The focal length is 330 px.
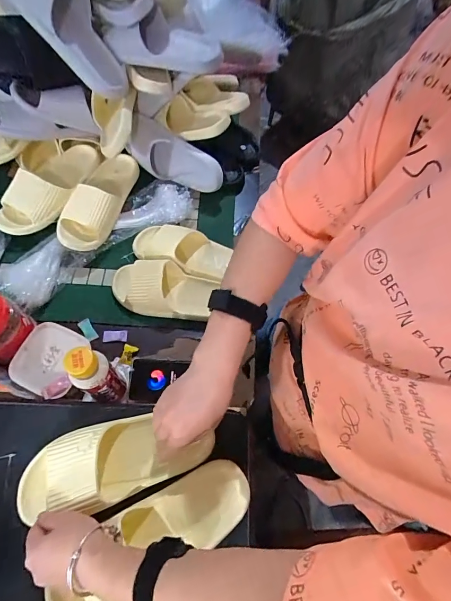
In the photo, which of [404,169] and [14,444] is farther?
[14,444]

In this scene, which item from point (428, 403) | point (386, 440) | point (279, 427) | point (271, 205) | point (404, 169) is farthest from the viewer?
point (279, 427)

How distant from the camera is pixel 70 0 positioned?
594 millimetres

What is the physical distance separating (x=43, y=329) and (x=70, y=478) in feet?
0.876

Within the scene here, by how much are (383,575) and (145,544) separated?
31.0 centimetres

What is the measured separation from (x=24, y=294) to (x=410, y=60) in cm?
67.2

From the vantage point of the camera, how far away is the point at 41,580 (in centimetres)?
32.9

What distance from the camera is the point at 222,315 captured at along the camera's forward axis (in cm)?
37.6

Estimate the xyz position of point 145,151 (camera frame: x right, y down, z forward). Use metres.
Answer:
(-0.175, -0.327, 0.733)

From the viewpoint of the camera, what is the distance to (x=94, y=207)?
2.243 feet

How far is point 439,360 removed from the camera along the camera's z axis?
0.217 meters

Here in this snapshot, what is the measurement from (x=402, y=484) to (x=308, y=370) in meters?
0.150

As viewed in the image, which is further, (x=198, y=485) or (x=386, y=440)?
(x=198, y=485)

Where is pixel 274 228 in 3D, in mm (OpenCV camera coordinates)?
(52, -77, 357)

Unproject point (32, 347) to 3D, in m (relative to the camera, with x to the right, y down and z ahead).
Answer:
(-0.324, 0.080, 0.562)

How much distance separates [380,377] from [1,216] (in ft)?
2.547

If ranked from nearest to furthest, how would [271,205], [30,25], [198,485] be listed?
[271,205]
[198,485]
[30,25]

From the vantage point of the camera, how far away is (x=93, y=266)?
70.3cm

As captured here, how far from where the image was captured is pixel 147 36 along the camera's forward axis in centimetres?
70.7

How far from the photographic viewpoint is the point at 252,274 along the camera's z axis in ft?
1.270

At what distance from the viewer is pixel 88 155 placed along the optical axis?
30.93 inches

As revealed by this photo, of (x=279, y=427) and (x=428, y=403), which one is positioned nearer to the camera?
(x=428, y=403)

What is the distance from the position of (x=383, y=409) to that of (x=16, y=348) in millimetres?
571
